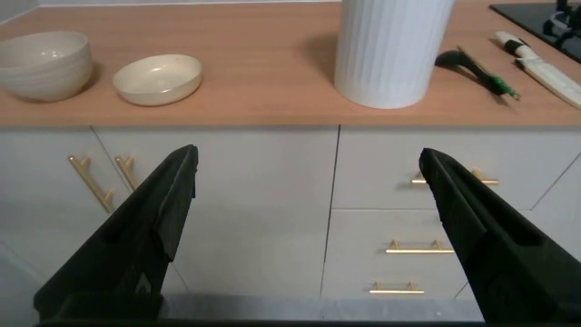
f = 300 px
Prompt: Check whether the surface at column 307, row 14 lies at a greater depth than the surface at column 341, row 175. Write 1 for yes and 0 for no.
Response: 1

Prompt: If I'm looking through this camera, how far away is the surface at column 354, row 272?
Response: ~80.9 centimeters.

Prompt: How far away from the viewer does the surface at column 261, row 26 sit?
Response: ~59.6 centimeters.

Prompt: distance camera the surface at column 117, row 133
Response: ~45.9 centimeters.

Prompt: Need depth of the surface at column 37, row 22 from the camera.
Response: ~68.9 centimeters.

